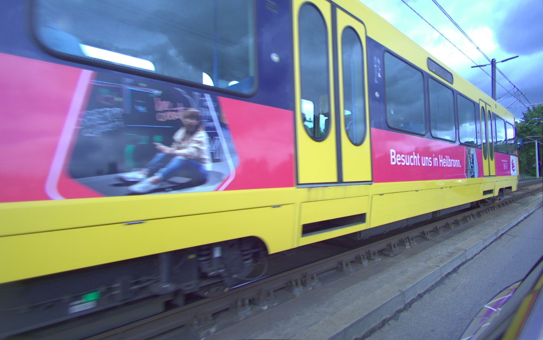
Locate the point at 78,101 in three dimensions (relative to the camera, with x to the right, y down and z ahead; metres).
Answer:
(-1.05, -0.35, 1.55)

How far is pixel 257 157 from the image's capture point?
2441 mm

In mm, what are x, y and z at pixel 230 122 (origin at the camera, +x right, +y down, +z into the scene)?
(-302, -346, 2299)

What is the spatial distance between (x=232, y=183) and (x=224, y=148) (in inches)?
10.6

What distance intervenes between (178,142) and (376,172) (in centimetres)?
270

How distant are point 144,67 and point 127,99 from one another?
236 mm

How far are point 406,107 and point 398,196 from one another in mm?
6030

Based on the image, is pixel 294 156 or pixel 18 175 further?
pixel 294 156

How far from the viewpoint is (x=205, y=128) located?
2109 mm

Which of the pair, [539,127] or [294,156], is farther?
[539,127]

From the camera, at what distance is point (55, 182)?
1.50m

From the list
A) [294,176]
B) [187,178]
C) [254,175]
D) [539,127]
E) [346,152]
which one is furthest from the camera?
[539,127]

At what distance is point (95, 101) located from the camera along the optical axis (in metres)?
1.62

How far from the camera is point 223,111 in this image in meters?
2.25

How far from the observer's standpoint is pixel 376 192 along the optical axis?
3.68 meters

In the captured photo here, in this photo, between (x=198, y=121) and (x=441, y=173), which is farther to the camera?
(x=441, y=173)

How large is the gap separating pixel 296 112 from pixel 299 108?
0.29 feet

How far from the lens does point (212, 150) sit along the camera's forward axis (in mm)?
2205

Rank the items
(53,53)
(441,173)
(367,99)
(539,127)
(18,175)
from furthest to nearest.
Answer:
(539,127)
(441,173)
(367,99)
(53,53)
(18,175)

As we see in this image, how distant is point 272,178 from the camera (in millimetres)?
2545

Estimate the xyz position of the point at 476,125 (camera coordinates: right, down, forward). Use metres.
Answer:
(5.40, -1.03, 7.27)

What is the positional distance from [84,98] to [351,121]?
3.04 metres

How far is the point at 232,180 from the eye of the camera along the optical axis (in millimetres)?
2267
